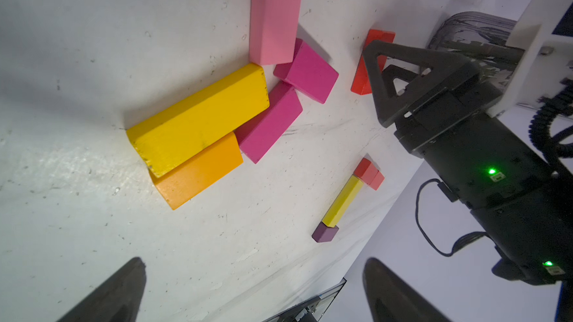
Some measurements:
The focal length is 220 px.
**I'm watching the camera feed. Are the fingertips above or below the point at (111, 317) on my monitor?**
In the picture, the fingertips are above the point at (111, 317).

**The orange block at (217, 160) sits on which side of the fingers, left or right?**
Going by the photo, left.

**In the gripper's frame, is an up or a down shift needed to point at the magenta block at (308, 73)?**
For pointing at the magenta block at (308, 73), the required vertical shift in the gripper's frame is up.

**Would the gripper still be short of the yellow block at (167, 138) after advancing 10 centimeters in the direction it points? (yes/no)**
No.

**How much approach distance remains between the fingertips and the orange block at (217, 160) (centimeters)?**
7.1 centimeters along the approach axis.

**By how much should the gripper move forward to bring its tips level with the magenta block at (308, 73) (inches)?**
Approximately 4.4 inches.

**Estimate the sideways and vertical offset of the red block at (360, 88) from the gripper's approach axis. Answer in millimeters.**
To line the gripper up with the red block at (360, 88) in its own frame, it should move 109 millimeters to the right and 35 millimeters up.

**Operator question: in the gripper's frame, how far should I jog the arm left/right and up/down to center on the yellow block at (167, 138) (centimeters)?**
Aligning the claw with the yellow block at (167, 138) in the gripper's own frame takes 5.1 centimeters to the left and 3.5 centimeters up.

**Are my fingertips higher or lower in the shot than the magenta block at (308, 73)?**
The fingertips are lower in the shot.

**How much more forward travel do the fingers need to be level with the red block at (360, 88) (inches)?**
Looks like 6.6 inches.

